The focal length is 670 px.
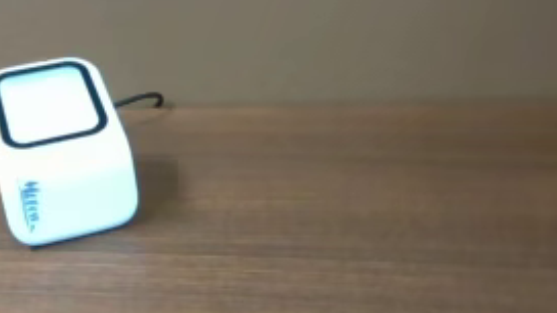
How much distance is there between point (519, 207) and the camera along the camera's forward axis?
18.41 inches

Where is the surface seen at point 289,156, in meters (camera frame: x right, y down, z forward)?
(0.007, 0.000, 0.533)

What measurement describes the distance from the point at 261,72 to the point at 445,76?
162 mm

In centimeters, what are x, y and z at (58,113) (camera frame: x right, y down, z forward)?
(-15.1, -2.9, 43.8)

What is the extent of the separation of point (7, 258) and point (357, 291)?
22.1 cm

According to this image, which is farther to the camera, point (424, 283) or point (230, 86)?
point (230, 86)

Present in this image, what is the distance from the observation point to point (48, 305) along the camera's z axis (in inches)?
14.60

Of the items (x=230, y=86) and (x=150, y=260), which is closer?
(x=150, y=260)

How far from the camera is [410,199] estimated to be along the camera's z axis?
47.5 cm

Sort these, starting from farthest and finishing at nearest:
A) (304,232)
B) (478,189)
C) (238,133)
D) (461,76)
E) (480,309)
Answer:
(461,76), (238,133), (478,189), (304,232), (480,309)

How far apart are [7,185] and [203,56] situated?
253 millimetres

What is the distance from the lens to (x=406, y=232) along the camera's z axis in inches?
17.32

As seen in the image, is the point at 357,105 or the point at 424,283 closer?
the point at 424,283

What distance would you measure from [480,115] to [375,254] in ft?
0.752

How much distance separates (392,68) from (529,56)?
0.113m

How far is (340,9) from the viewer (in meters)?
0.585

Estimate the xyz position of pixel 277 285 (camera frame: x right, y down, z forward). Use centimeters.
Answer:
(-0.2, 7.5, 39.1)

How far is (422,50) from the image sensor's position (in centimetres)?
60.5

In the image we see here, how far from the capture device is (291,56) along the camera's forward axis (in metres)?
0.605

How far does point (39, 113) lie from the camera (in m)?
0.435

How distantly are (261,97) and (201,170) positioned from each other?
13.7 centimetres

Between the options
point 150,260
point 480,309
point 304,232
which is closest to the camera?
point 480,309

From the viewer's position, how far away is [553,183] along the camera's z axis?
19.48 inches
